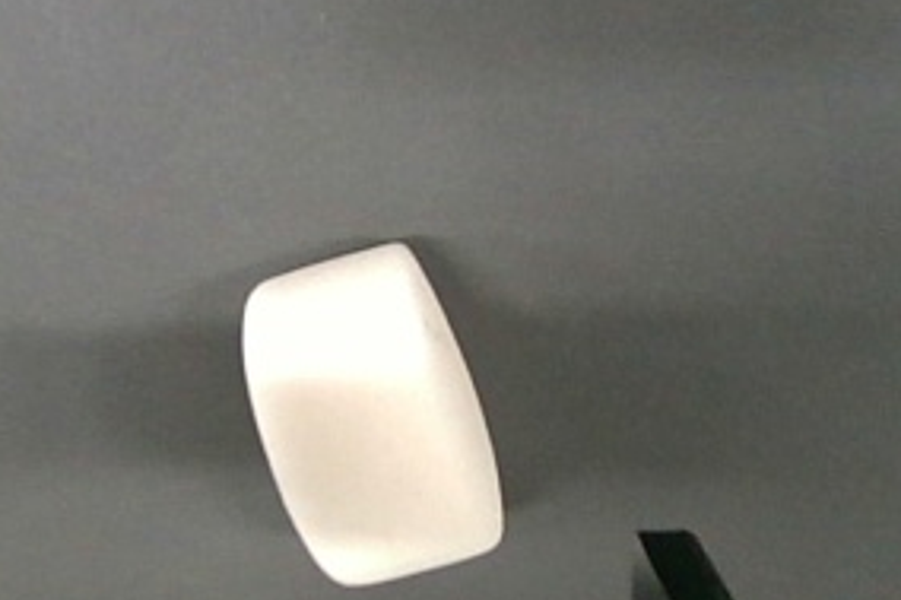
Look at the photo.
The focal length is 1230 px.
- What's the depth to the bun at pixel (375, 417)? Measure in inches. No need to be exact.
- 9 inches.
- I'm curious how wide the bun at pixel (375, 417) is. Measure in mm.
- 42 millimetres.
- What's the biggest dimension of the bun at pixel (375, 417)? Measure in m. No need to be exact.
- 0.06 metres.
